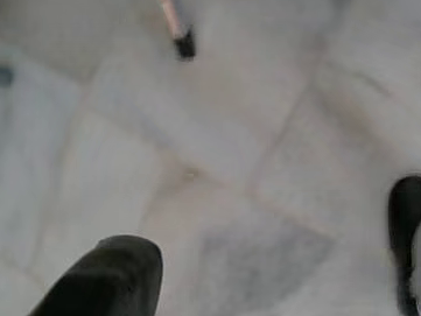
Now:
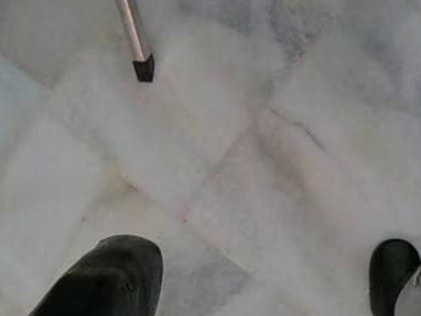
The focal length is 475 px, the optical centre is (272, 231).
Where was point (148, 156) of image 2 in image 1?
[205, 136]
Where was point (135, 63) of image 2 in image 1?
[174, 41]
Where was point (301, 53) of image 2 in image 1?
out of view
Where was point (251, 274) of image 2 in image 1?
[334, 239]
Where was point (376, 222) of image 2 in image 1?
out of view
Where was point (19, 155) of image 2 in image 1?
[70, 159]
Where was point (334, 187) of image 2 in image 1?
[406, 134]
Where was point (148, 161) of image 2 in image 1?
[206, 141]
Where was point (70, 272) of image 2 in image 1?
on the gripper
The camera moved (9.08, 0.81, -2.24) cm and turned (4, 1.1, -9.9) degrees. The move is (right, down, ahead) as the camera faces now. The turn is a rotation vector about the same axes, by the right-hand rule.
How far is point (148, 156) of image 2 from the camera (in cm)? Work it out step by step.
Same point in image 1: (205, 136)
Lens distortion: small
Without the rotation = (205, 136) rotated by (-4, -1.1, 9.9) degrees = (211, 159)
Disparity in x = 211 − 148 = 63 px
Pixels from centre = 211 − 272 = -61 px
Depth = (focal length × move right − pixels from centre × move ahead) ÷ disparity = (475 × 9.08 − (-61) × (-2.24)) ÷ 63 = (4313 − 136.64) ÷ 63 = 4176.36 ÷ 63 = 66.3 cm
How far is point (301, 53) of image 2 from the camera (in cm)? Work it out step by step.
Same point in image 1: out of view, so can't triangulate
Depth ≈ 63.7 cm
